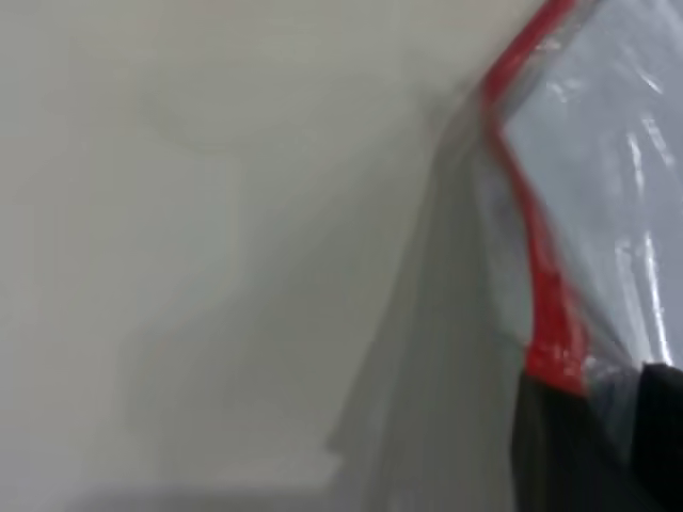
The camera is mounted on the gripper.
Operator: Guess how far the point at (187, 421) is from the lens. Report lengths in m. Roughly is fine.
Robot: About 0.20m from the camera.
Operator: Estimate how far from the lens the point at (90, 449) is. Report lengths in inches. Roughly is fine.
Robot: 7in from the camera.
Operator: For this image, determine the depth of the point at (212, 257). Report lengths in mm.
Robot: 221mm.
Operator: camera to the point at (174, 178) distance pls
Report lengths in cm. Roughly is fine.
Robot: About 23cm.
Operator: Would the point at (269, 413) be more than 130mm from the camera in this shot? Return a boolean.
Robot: true
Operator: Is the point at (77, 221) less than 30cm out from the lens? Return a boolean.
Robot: true
